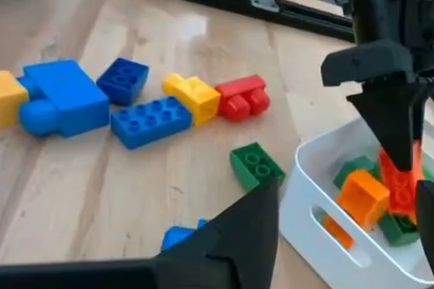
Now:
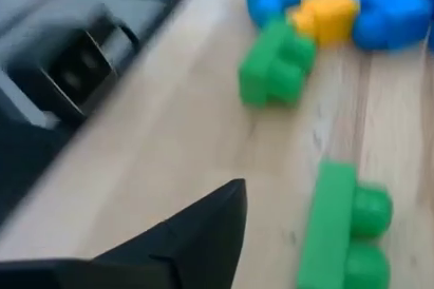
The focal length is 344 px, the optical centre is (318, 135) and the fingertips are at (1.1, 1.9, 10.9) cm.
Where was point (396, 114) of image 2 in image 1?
[57, 199]
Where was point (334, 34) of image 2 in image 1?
out of view
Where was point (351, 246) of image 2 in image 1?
out of view
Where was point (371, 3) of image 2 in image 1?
[43, 92]
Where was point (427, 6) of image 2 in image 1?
[103, 96]
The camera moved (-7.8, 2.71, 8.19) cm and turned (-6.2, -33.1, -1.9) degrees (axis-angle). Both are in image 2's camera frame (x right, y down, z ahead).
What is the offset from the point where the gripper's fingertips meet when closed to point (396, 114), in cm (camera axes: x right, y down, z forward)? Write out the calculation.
In image 1: (57, 199)
Lens distortion: small
With the camera's turn undone = (57, 199) rotated by (6.2, 33.1, 1.9) degrees = (294, 147)
Disparity in x = 294 - 396 = -102 px
Pixels from centre = 294 - 318 = -24 px
Depth = (focal length * move right - pixels from centre * move ahead) / disparity = (344 * (-7.8) - (-24) * 8.19) / (-102) = (-2683.2 - (-196.56)) / (-102) = -2486.64 / (-102) = 24.4 cm
Right of the camera = (x - centre x) * depth / focal length = (396 - 318) * 24.4 / 344 = 5.5 cm
Down from the camera = (y - centre y) * depth / focal length = (114 - 135) * 24.4 / 344 = -1.5 cm
Offset = (right, down, depth) - fingertips = (5.5, -1.5, 24.4) - (1.1, 1.9, 10.9) = (4.4, -3.4, 13.5) cm
If I closed now, would that point be between the fingertips? no
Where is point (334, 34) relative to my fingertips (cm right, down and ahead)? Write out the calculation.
In image 1: out of view, so can't triangulate
Depth by eye ≈ 27.6 cm
Right of the camera = (x - centre x) * depth / focal length = (334 - 318) * 27.6 / 344 = 1.3 cm
Down from the camera = (y - centre y) * depth / focal length = (34 - 135) * 27.6 / 344 = -8.1 cm
Offset = (right, down, depth) - fingertips = (1.3, -8.1, 27.6) - (1.1, 1.9, 10.9) = (0.2, -10.0, 16.7) cm
If I closed now, would that point be between the fingertips? no
